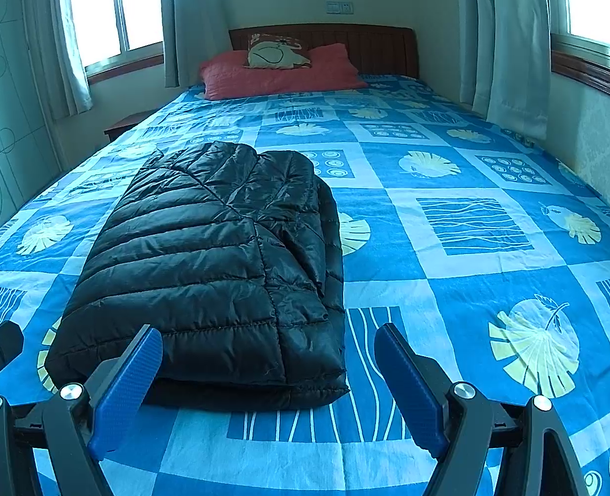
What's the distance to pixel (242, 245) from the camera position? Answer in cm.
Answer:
It's about 22.5 centimetres away.
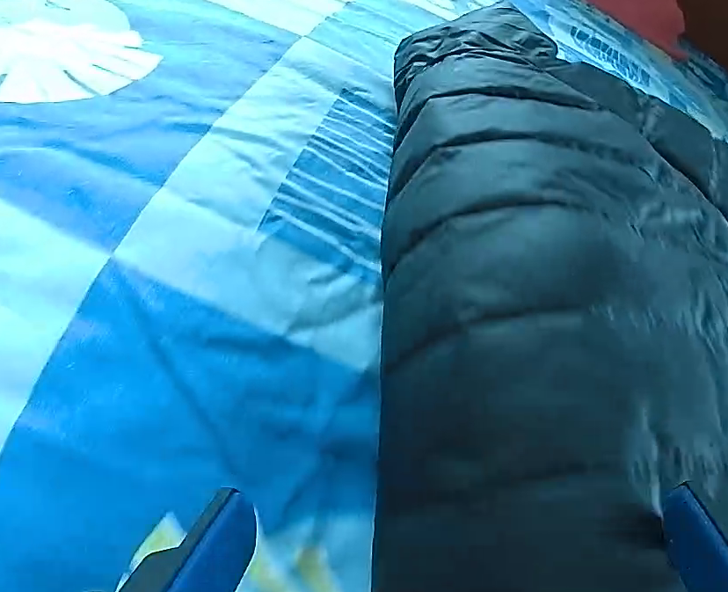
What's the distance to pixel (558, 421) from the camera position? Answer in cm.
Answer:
It's about 12.0 centimetres away.
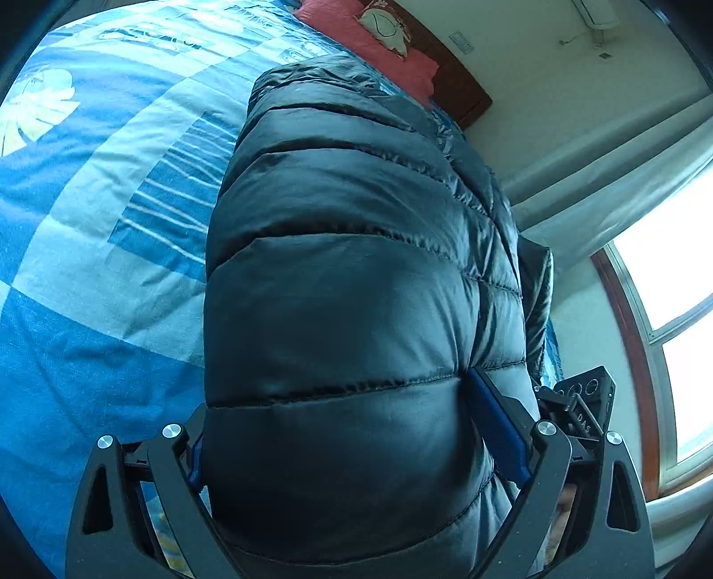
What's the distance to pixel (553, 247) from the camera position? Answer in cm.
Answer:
It's about 71.8 centimetres away.
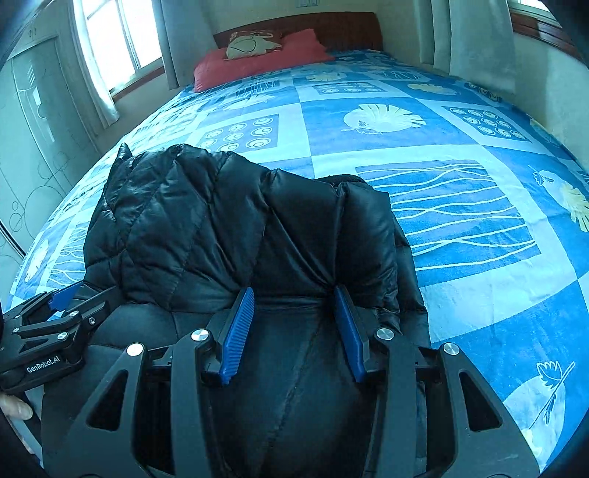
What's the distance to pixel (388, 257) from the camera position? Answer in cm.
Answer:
It's about 10.9 centimetres away.
